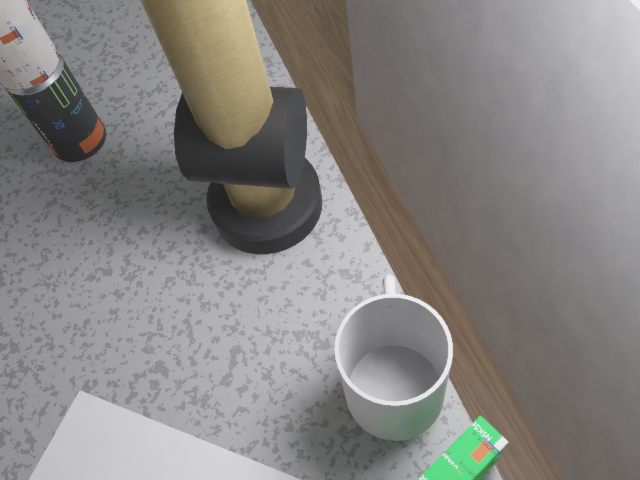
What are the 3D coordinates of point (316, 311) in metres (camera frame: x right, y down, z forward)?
(-0.003, 0.069, 0.629)

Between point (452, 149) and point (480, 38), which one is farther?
point (452, 149)

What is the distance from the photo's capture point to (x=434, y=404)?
504 millimetres

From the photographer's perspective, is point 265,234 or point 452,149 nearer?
point 265,234

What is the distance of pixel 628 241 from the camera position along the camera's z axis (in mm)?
713

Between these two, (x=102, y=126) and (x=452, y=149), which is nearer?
(x=102, y=126)

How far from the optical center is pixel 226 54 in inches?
18.08

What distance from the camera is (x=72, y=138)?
2.359ft

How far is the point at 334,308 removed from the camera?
62.8 cm

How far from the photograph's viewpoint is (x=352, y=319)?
0.51 m

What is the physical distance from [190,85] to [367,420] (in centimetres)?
29.9

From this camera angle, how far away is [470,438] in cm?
47.4

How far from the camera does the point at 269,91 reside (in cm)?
53.4

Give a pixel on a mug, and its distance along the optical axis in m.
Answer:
(394, 364), 0.590 m

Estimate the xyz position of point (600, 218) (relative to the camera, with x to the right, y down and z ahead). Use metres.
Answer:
(0.324, -0.025, 0.750)

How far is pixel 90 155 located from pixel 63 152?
0.097 ft

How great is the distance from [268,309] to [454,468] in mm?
245

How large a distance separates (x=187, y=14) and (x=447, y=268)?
1.12 m
